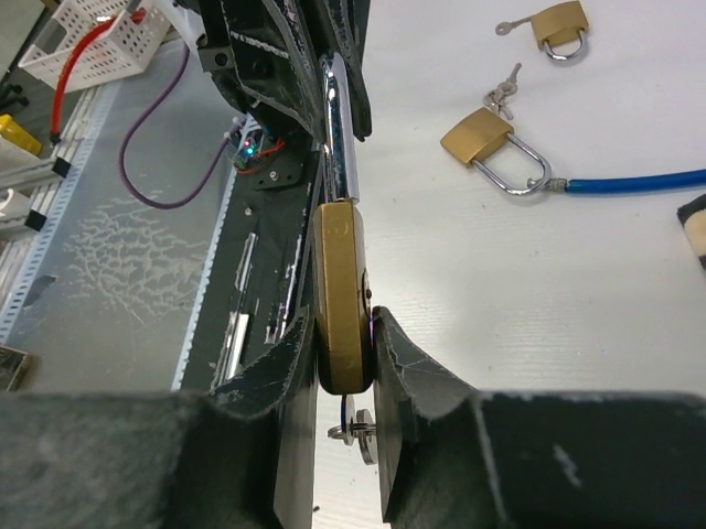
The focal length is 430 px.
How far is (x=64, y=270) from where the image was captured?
0.62m

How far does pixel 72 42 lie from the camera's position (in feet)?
2.98

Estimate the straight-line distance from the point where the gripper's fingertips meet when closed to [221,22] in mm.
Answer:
155

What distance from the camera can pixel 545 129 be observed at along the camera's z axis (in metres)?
0.41

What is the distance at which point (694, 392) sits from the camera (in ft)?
0.93

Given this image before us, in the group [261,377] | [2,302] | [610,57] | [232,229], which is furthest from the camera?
[2,302]

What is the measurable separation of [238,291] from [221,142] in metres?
0.25

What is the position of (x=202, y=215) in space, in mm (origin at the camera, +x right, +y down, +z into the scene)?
(-192, -65, 550)

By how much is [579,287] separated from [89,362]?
53.9cm

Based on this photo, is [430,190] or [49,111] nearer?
[430,190]

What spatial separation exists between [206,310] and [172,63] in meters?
0.52

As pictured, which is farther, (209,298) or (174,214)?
(174,214)

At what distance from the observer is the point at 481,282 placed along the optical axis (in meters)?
0.37

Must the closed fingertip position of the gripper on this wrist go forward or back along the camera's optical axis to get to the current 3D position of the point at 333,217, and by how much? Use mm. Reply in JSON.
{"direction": "back", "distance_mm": 35}

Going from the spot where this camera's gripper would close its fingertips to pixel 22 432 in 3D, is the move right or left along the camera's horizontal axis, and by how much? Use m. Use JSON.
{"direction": "left", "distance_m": 0.024}

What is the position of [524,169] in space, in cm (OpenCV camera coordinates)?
(16.0, -9.0, 40.0)

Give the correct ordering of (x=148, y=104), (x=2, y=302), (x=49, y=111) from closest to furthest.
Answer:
(x=2, y=302) < (x=148, y=104) < (x=49, y=111)

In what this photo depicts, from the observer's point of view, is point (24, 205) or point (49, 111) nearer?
point (24, 205)

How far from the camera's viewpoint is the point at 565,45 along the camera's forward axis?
0.44 metres

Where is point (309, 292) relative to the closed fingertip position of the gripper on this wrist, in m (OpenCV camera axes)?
(-0.043, 0.011, 0.299)

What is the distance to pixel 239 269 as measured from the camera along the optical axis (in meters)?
0.48

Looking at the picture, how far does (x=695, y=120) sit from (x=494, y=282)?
0.702 feet

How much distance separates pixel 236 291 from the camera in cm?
47.1

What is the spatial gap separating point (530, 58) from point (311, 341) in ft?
1.51

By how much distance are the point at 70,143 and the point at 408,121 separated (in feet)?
2.17

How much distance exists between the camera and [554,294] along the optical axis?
343mm

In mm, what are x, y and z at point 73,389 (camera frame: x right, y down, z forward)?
(-333, 148, 508)
